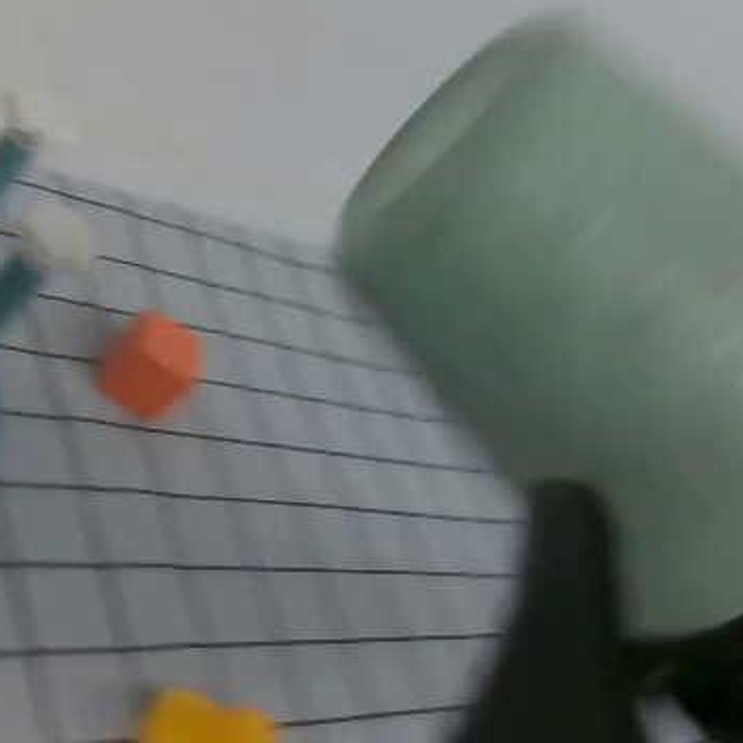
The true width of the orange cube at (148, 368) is 5.2 cm.
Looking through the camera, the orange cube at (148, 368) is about 66.6 cm away.
